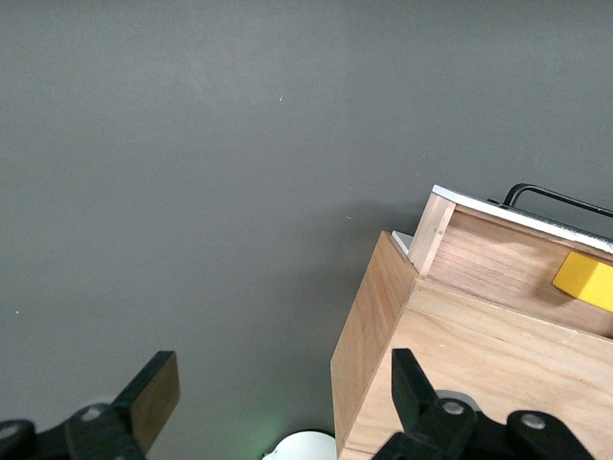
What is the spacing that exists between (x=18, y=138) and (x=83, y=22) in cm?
20.3

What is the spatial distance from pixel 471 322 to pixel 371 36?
401 millimetres

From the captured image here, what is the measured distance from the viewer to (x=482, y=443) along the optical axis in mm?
99

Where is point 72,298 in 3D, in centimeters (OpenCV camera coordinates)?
(-41.0, 11.1, 63.7)

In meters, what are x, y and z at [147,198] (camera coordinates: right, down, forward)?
(-0.256, -0.056, 0.587)

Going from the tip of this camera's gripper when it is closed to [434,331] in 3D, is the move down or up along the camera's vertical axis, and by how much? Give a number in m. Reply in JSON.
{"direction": "down", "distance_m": 0.043}

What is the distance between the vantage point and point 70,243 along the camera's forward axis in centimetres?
60.9

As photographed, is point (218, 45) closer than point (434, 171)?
Yes

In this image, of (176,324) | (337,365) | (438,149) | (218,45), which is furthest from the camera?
(176,324)

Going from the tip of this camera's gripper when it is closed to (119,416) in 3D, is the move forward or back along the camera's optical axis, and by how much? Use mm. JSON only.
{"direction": "back", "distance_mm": 54}

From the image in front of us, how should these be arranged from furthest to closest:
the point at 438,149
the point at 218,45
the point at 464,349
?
the point at 438,149, the point at 218,45, the point at 464,349

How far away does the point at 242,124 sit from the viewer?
55.4 centimetres

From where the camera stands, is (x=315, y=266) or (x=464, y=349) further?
(x=315, y=266)

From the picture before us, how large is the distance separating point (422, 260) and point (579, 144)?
348 millimetres

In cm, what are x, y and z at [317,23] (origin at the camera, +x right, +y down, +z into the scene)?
(1.1, -29.4, 51.5)

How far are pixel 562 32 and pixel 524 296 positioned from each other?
1.221 ft

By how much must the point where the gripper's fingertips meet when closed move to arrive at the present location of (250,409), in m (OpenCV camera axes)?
(-0.100, 0.267, 0.528)

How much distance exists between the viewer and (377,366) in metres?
0.425

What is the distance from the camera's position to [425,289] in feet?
1.281

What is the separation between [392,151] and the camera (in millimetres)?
562

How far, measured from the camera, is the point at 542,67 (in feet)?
1.727

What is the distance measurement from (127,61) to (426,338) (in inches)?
21.62

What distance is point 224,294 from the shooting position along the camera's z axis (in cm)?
63.0

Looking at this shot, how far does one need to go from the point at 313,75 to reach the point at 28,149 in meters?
0.453

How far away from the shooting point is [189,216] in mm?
593

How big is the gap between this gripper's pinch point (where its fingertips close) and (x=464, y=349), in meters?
0.311

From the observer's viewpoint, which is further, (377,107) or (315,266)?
(315,266)
